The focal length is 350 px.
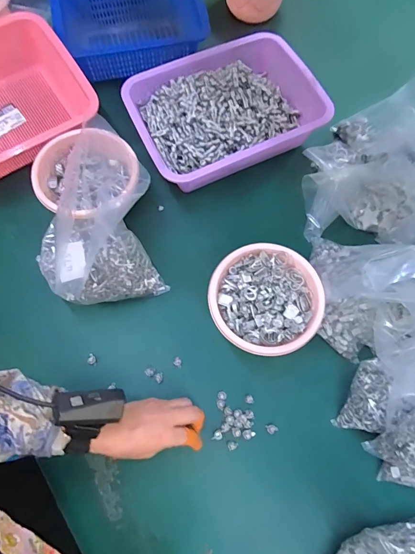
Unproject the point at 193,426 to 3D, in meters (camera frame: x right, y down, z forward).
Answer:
(-0.018, 0.194, 0.441)

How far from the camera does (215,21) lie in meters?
0.77

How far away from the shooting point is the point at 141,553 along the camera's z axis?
1.380ft

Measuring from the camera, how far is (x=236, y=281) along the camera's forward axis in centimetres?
48.0

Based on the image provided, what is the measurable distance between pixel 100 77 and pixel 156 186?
0.26 m

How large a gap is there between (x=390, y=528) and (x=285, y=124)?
61.9 cm

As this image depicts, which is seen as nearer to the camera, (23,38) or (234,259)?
(234,259)

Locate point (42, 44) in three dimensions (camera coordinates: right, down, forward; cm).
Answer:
(-27.9, -39.1, 61.8)

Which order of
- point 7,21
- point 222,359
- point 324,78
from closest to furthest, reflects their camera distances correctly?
point 222,359, point 7,21, point 324,78

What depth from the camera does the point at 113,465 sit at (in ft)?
1.50

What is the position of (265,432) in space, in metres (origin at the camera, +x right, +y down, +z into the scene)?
(0.081, 0.218, 0.474)

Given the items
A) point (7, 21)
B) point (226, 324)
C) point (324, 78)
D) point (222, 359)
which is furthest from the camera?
point (324, 78)

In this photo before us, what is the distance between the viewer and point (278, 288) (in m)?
0.48

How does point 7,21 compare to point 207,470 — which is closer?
point 207,470

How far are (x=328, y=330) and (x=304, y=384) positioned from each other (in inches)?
3.37

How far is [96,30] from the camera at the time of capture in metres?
0.72

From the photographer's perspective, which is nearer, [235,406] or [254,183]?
[235,406]

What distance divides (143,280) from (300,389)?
27.8 cm

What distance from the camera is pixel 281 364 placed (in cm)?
50.3

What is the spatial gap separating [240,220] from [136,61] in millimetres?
340

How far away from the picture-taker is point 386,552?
0.40 m

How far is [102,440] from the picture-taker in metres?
0.39

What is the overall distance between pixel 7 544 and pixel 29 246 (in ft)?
1.34
